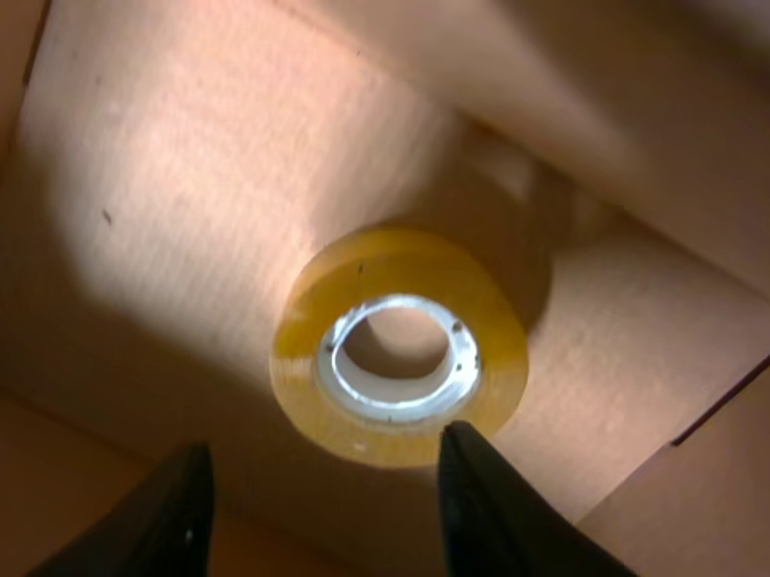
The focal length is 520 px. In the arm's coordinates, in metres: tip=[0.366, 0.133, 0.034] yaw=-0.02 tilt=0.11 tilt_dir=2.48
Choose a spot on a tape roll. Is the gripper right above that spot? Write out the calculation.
Tape roll: pixel (400, 343)
Where the gripper would land: (322, 394)
Gap right in the image ≈ 0.018 m
Gap up in the image ≈ 0.005 m
Image right, in the arm's axes = (cos(yaw), sin(yaw)) = (cos(-0.02), sin(-0.02)) = (1.000, -0.020)
Image up, in the arm's axes = (-sin(yaw), cos(yaw)) = (0.020, 1.000)
Move = gap right · image right + gap up · image up = 0.018 · (1.000, -0.020) + 0.005 · (0.020, 1.000) = (0.018, 0.005) m
Target = tip + move = (0.366, 0.133) + (0.018, 0.005) = (0.384, 0.138) m
Distance to move = √(0.018² + 0.005²) = 0.019 m
Lined up (within 0.02 m)? 0.019 < 0.02, so yes
